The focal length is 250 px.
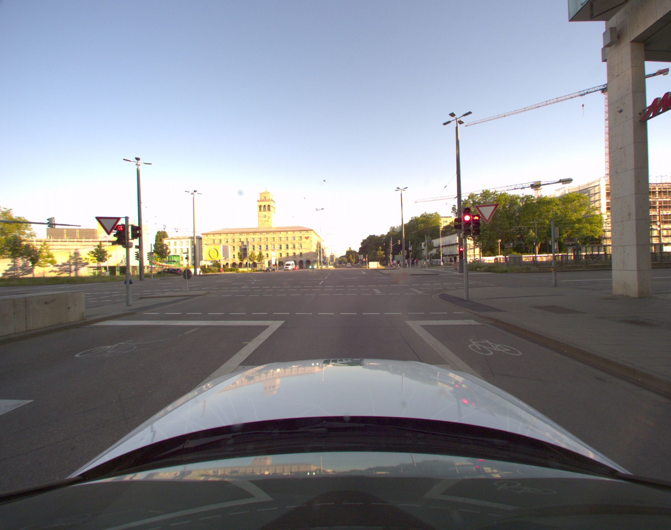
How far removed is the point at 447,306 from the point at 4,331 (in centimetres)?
1130

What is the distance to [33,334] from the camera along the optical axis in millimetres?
5342

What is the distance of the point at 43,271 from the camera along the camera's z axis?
60229 millimetres

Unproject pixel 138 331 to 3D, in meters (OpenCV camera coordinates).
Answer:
(-4.68, 1.57, 5.84)

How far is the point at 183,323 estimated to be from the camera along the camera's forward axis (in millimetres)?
6652

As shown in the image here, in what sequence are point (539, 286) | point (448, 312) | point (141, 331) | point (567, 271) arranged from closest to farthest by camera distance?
point (141, 331)
point (448, 312)
point (539, 286)
point (567, 271)

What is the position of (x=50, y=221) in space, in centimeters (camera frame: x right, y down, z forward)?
(-2424, -344, 2099)

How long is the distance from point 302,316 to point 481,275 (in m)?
18.4

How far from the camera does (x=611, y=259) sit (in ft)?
32.3

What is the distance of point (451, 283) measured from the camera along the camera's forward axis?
1621 centimetres

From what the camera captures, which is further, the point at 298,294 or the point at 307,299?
the point at 298,294

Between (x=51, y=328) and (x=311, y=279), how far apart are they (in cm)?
1731

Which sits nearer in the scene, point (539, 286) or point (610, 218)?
point (610, 218)

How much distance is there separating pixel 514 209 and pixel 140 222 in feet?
293

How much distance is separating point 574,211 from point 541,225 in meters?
6.95

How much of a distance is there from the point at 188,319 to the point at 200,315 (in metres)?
0.53

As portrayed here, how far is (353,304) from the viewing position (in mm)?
9369

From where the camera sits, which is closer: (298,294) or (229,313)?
(229,313)

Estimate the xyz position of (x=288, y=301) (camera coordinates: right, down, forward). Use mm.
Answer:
(-2113, 1512, 10193)

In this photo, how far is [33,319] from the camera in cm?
563

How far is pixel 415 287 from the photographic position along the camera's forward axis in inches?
589

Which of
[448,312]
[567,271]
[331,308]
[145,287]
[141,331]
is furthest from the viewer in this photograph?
[567,271]

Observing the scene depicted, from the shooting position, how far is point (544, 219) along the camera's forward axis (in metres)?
65.7
